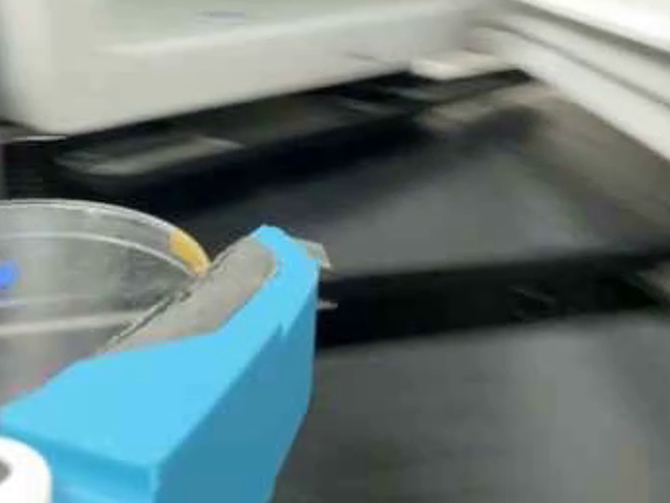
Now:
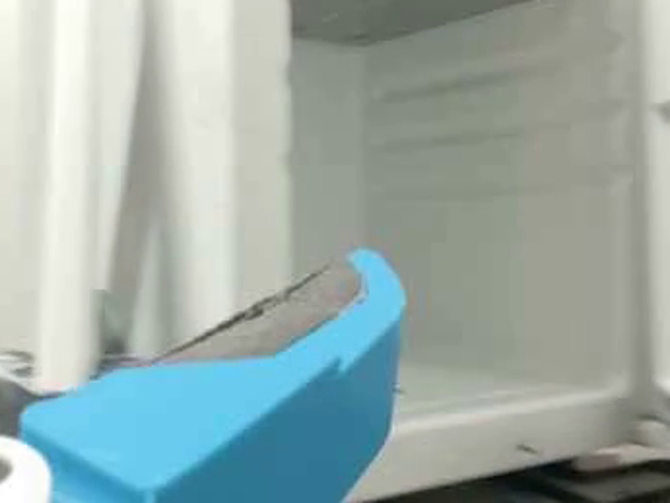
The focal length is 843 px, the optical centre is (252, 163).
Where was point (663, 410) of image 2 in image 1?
[503, 16]
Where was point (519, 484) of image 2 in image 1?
[351, 93]
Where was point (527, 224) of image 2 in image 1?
out of view
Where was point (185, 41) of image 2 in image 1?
out of view
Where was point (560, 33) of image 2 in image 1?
out of view
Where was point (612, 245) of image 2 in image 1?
out of view
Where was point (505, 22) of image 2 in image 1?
out of view
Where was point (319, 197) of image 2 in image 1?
out of view
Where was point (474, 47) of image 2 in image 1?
out of view
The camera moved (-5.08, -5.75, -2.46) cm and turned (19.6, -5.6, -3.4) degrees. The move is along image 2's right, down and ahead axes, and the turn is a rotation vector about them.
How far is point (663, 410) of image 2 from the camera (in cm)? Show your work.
Match in image 1: (503, 16)
Lens distortion: too large to triangulate
Depth ~ 54.0 cm
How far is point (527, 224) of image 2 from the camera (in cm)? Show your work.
Match in image 1: out of view, so can't triangulate
Depth ~ 62.5 cm
